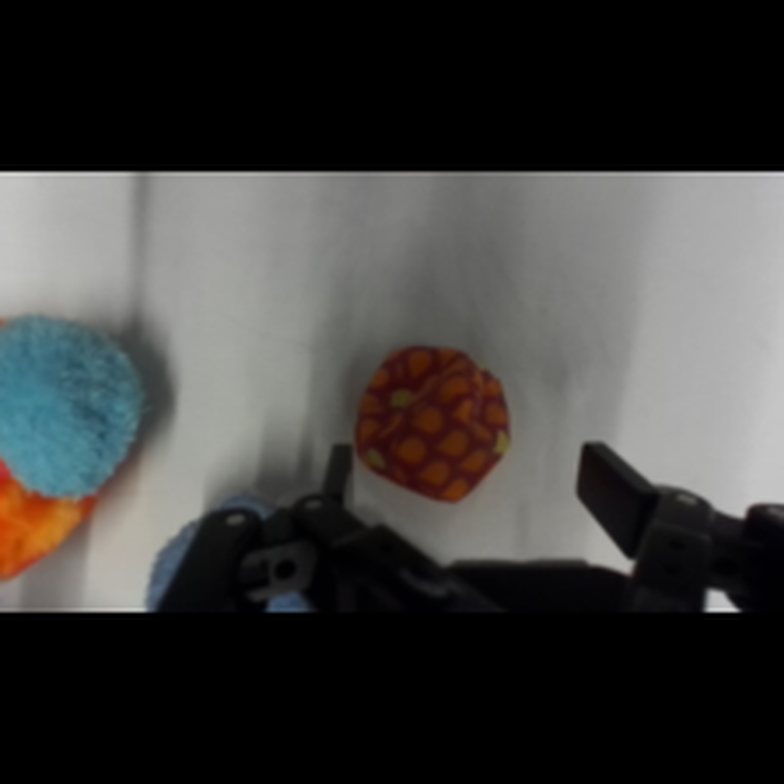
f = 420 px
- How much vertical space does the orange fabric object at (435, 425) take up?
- about 5.7 cm
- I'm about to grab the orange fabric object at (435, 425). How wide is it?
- about 6.4 cm
